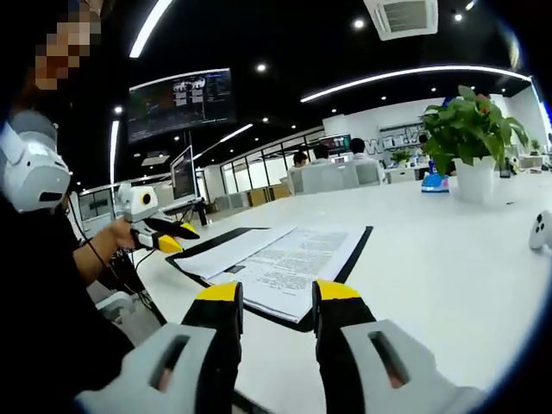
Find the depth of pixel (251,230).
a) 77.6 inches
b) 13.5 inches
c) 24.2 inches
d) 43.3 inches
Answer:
c)
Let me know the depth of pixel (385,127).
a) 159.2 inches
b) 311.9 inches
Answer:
a)
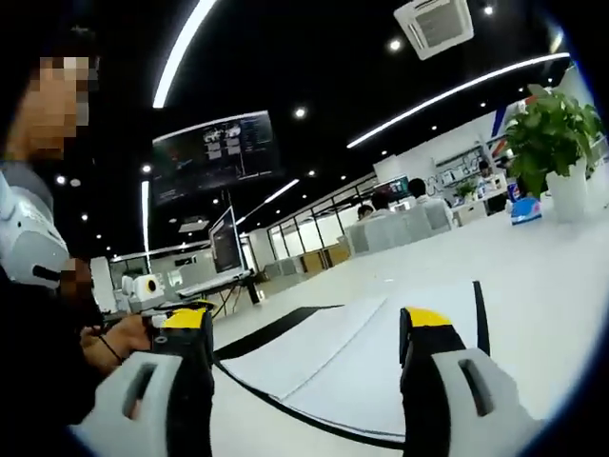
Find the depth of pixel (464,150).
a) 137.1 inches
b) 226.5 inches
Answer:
a)
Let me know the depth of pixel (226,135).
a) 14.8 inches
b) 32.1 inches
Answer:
b)
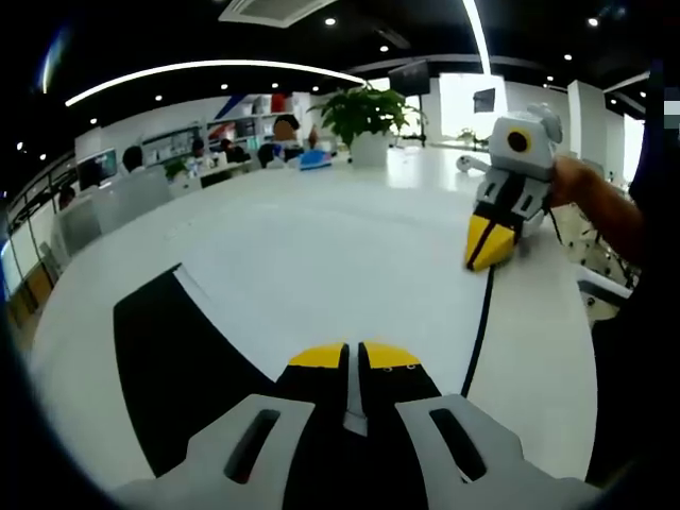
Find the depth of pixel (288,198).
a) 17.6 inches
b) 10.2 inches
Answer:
a)
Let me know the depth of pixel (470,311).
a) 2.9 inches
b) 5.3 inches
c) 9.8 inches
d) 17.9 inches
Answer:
b)
